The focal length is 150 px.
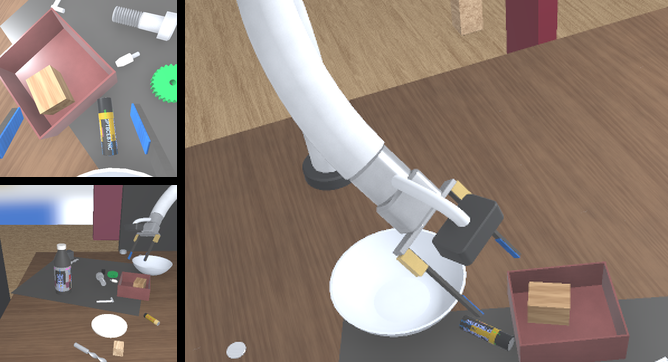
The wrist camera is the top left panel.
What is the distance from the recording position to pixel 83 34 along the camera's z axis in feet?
0.73

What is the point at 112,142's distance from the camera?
16.9 cm

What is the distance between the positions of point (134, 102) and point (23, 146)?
0.541 ft

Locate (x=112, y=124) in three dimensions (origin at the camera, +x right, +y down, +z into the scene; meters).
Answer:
(0.027, 0.042, 0.174)

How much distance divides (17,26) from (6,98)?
124mm

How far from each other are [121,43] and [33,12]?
0.16 metres

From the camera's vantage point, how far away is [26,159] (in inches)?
8.16

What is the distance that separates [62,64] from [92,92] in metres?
0.08

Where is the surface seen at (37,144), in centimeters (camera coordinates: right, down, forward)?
(-7.0, 7.8, 20.8)

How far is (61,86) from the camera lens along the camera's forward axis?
0.18 metres

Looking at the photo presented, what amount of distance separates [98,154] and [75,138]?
36mm

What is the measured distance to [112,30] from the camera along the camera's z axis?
8.44 inches

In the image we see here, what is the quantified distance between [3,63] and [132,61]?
0.17 meters

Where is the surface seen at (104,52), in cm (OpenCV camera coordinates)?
(2.3, -5.0, 21.0)

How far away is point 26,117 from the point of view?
0.553ft

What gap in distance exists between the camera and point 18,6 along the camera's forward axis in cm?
26.6

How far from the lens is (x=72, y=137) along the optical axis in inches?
7.83

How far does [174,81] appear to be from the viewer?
0.569ft
